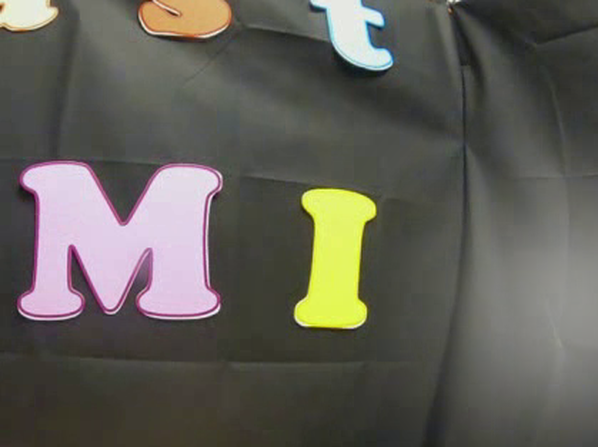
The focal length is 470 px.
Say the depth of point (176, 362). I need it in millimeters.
It's roughly 770 millimetres from the lens.
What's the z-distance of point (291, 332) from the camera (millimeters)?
857 millimetres from the camera.
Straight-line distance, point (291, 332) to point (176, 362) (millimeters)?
My estimate is 226 millimetres.
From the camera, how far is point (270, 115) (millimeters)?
It's 906 millimetres away.
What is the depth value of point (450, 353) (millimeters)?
I'd estimate 1001 millimetres.
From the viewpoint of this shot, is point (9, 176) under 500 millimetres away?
No
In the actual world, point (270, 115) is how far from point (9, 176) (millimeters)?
About 503 millimetres, straight-line.
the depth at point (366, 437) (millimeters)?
Maybe 890 millimetres.
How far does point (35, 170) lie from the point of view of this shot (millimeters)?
I'd estimate 726 millimetres.
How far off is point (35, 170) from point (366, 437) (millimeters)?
Estimated: 894 millimetres.
